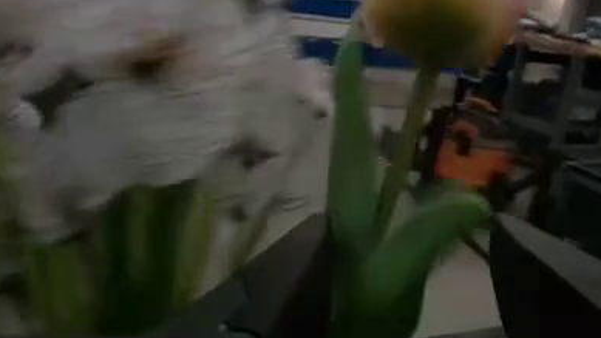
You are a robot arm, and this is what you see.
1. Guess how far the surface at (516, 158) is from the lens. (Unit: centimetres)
The surface at (516, 158) sits about 276.7 centimetres away.
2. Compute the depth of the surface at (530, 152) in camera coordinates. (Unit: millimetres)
2794 millimetres or so.
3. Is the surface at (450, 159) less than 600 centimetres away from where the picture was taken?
yes
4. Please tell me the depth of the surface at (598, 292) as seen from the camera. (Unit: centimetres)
Estimated at 6.4 centimetres.
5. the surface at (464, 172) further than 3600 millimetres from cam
no
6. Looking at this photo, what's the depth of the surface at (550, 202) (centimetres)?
The surface at (550, 202) sits about 235.1 centimetres away.
